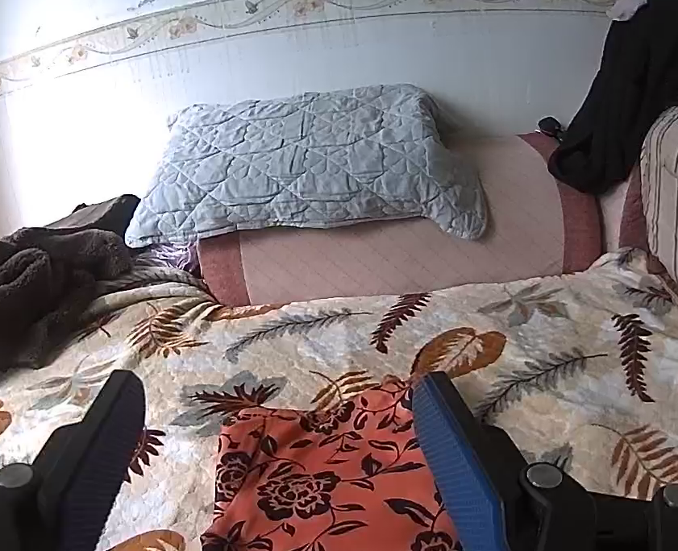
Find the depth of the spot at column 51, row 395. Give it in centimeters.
65.1 cm
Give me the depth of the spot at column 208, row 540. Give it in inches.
14.5 in
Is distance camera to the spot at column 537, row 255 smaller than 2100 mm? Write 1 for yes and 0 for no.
1
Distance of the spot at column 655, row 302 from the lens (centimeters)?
73.9 cm
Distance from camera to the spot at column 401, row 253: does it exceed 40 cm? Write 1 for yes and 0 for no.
1
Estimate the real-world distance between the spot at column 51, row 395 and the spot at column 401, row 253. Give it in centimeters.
64.4 cm
